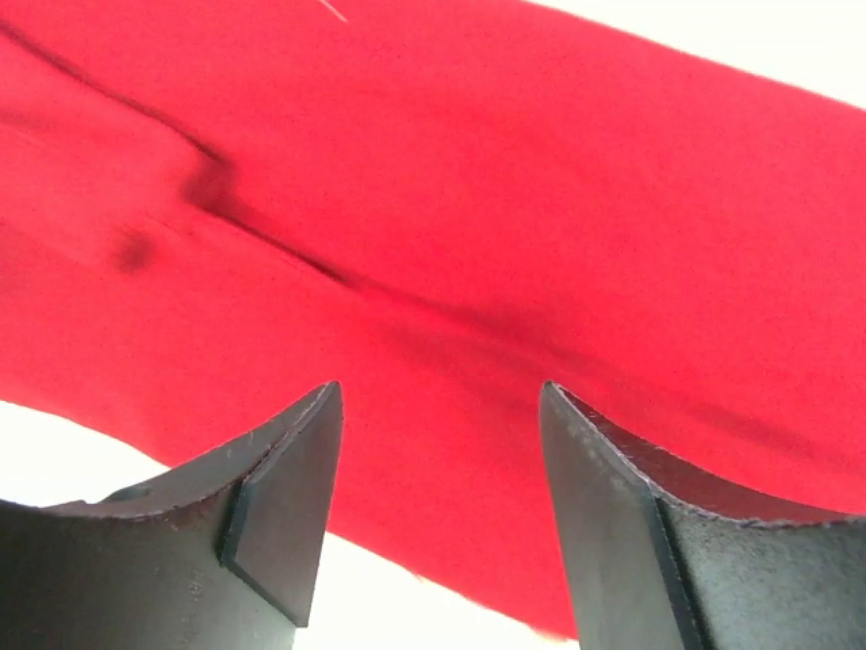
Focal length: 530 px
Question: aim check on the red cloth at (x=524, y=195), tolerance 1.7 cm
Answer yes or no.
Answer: no

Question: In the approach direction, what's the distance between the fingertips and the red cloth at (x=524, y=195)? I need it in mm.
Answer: 82 mm

